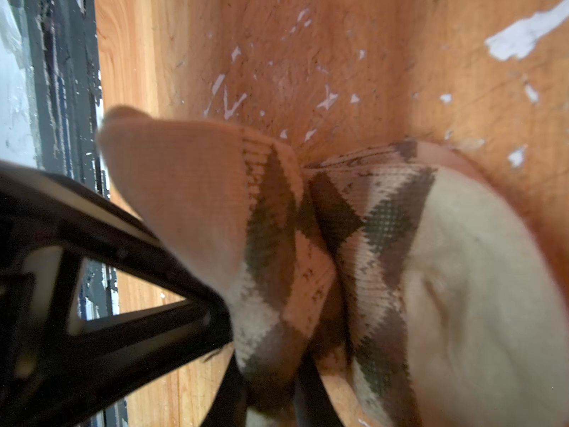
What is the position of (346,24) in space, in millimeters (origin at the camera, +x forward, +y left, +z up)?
(91, -23, 67)

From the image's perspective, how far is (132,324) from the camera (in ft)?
0.270

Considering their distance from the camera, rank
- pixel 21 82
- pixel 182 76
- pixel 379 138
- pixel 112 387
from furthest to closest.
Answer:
pixel 21 82 > pixel 182 76 > pixel 379 138 > pixel 112 387

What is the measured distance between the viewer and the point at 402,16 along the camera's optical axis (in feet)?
0.272

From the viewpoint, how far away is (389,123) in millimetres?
88

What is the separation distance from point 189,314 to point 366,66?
0.359ft

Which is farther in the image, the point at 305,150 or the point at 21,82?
the point at 21,82

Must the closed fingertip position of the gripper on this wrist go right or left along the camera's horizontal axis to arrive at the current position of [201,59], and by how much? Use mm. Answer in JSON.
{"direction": "left", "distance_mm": 38}

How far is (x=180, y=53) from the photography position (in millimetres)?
129

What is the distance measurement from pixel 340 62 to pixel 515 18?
5.0cm

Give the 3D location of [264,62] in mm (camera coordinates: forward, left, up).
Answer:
(107, 9, 65)

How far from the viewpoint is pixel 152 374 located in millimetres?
77

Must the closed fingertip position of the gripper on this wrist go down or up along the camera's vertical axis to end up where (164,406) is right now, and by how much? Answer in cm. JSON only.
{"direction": "down", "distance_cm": 8.3}

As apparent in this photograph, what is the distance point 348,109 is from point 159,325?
0.336ft

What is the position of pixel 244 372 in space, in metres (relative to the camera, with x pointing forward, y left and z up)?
(0.068, 0.012, -0.042)

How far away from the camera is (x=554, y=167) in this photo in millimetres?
72

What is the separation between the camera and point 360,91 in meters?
0.091

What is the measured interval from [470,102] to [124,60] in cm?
19.2

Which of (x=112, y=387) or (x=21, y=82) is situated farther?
(x=21, y=82)

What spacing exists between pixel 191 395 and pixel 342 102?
185 millimetres

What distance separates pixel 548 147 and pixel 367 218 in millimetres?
52

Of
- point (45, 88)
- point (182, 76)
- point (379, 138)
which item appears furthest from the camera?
point (45, 88)

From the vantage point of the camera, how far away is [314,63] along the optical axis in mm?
98

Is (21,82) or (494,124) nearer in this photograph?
(494,124)

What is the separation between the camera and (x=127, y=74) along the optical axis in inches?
5.96

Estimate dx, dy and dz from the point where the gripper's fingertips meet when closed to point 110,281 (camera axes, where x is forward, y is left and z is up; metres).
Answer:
(0.101, 0.142, -0.006)

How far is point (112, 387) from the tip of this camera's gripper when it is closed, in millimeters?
51
